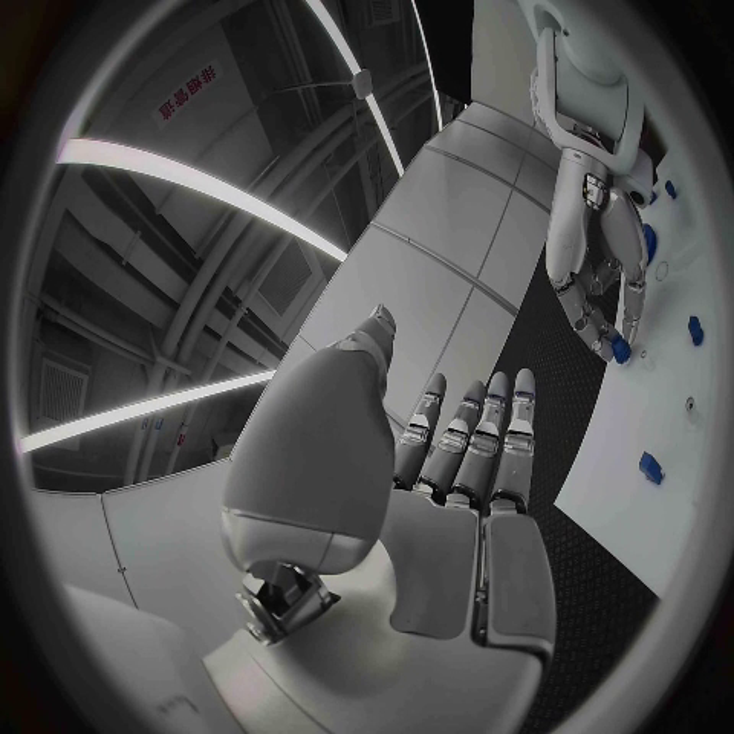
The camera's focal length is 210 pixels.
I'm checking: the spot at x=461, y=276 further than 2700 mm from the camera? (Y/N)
N.
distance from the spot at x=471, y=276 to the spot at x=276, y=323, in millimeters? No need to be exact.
~2844 mm.
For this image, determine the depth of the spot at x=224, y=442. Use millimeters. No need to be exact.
~2195 mm.
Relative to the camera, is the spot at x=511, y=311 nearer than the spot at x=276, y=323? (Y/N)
Y.
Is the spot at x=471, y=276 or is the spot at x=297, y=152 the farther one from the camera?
The spot at x=297, y=152.
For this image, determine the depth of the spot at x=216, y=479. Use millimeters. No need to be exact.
~836 mm.
